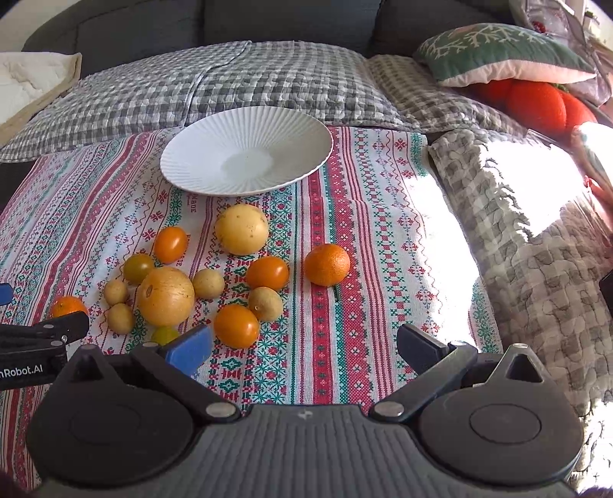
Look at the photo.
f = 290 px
farther item, the orange tomato at (236, 325) vs the green pillow at (498, 53): the green pillow
depth at the checked blanket at (536, 249): 0.21 m
the surface at (483, 62) depth: 0.34 m
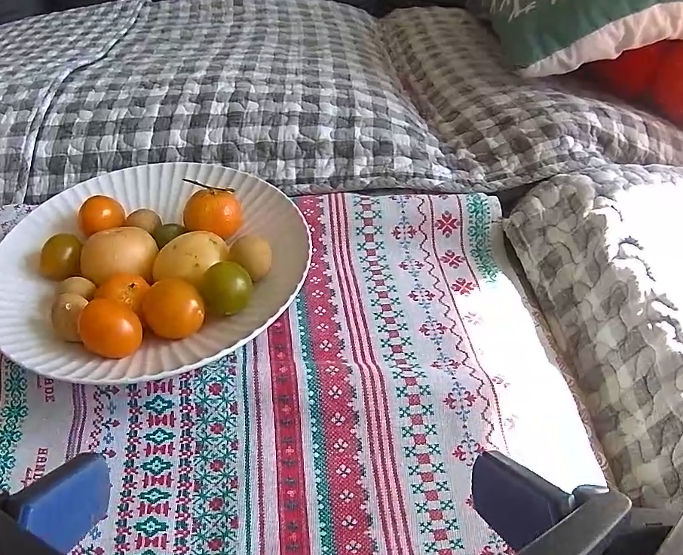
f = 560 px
farther item, the stemmed tangerine at (212, 212) vs the surface at (179, 378): the stemmed tangerine at (212, 212)
depth at the surface at (408, 344): 0.33 m
the surface at (256, 324) depth: 0.29 m
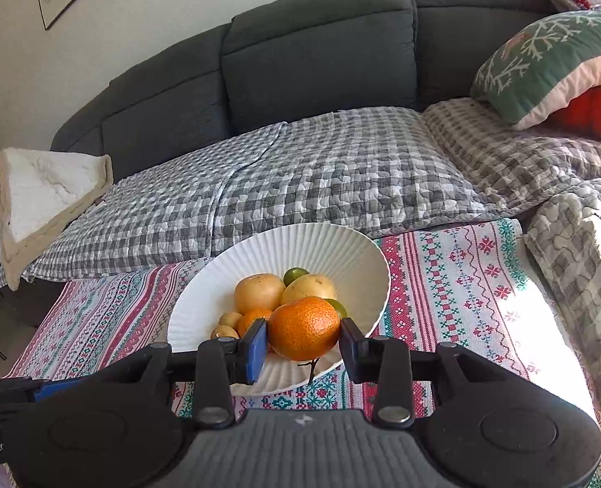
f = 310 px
farther item, the orange mandarin at (304, 328) vs the white ribbed plate at (337, 242): the white ribbed plate
depth at the surface at (226, 47): 0.83 m
the surface at (476, 286) depth: 0.24 m
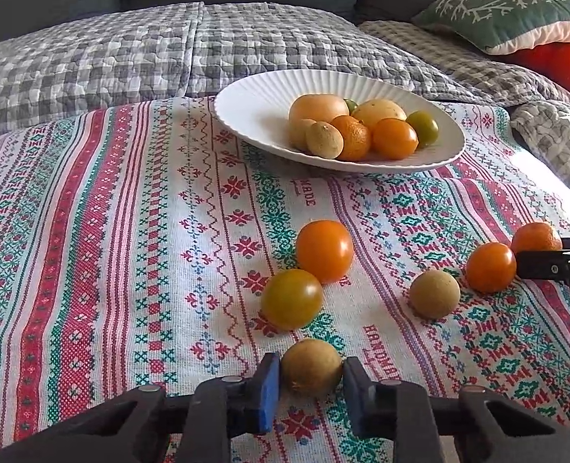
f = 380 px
farther item, the white ribbed plate at (245, 111) vs the greenish tomato at (291, 299): the white ribbed plate
depth at the small tan round fruit at (312, 372): 0.14 m
the orange tomato at (490, 266) depth: 0.20 m
